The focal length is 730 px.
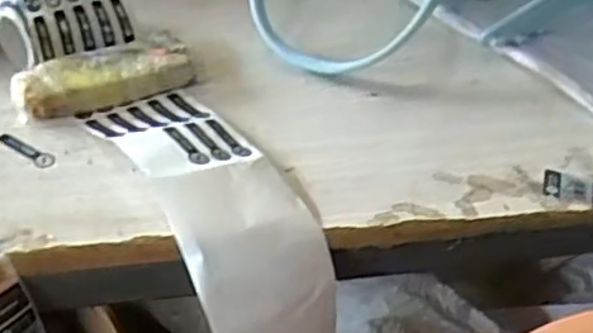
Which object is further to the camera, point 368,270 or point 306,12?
point 306,12

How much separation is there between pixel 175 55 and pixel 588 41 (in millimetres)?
401

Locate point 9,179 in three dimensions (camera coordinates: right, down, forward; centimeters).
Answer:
(-20.5, 0.8, 50.4)

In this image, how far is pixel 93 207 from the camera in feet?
1.633

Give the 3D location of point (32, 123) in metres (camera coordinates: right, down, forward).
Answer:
(-0.204, -0.034, 0.552)

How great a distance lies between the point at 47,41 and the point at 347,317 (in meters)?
0.407

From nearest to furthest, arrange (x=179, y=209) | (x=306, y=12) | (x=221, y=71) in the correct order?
(x=179, y=209) → (x=221, y=71) → (x=306, y=12)

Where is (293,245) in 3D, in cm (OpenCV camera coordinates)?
(-0.3, 5.4, 50.4)

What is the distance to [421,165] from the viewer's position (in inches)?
22.67

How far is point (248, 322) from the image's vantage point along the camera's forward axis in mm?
482

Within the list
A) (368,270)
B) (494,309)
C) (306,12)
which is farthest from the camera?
(494,309)

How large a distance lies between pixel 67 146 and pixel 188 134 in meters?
0.091

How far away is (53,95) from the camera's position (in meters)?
0.551

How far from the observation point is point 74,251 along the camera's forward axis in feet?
1.528

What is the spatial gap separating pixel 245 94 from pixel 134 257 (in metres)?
0.200

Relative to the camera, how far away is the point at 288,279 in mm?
495

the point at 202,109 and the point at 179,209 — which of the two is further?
the point at 202,109

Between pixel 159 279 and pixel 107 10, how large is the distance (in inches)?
10.34

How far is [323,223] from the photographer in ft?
1.696

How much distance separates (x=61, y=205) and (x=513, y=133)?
362 millimetres

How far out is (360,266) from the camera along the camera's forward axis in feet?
1.759

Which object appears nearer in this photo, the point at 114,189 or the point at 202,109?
the point at 114,189

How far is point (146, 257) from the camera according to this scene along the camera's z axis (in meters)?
0.479
